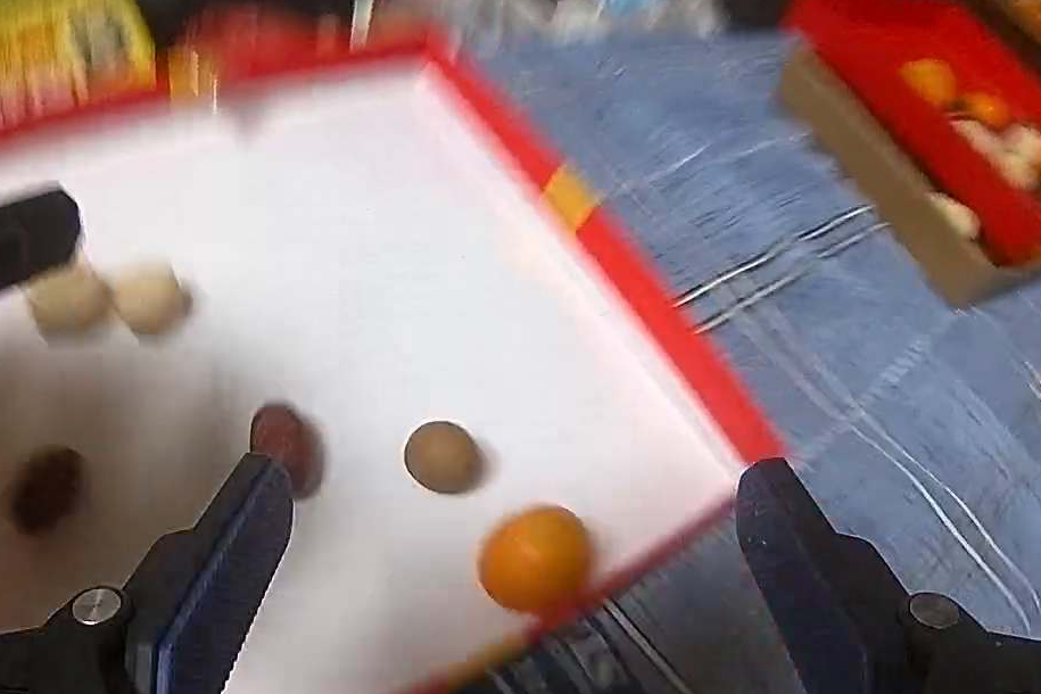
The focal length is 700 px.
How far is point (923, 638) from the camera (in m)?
0.063
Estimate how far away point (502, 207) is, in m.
0.306
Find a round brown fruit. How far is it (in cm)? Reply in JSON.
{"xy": [441, 457], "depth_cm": 20.3}
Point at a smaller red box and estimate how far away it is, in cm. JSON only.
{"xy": [953, 36], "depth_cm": 51.2}
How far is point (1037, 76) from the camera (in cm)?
67.4
